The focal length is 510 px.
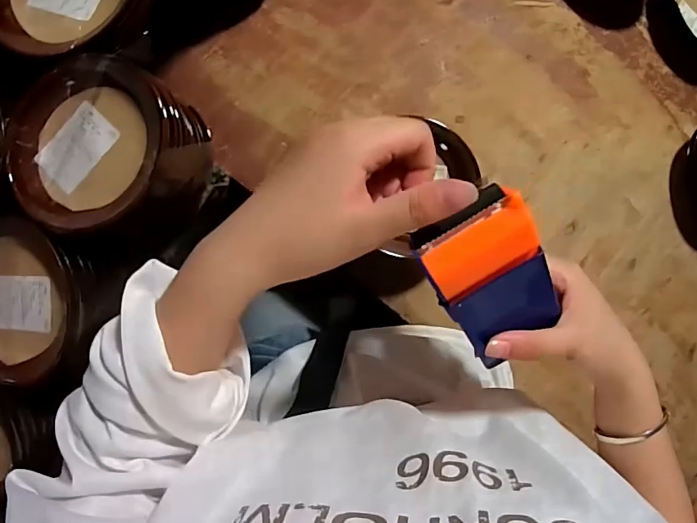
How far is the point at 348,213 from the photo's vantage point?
22.4 centimetres

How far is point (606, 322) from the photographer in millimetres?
288

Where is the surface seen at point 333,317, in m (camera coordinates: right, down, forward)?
(-0.016, 0.060, 0.547)

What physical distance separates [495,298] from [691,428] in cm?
61.4

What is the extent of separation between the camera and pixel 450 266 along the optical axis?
0.784 ft

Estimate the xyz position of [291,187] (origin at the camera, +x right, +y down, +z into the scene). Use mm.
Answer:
(-27, -35, 234)

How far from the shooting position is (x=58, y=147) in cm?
37.1

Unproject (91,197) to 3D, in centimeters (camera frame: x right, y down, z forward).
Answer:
(-21.0, -5.7, 37.4)

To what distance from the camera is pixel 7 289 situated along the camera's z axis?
1.249 ft

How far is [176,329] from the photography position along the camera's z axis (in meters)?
0.244

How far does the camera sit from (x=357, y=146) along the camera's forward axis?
0.753 ft

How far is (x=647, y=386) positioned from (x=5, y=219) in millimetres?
509

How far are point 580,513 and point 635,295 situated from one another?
0.460m

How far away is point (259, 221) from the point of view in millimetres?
235

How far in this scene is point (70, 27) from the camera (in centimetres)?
34.0
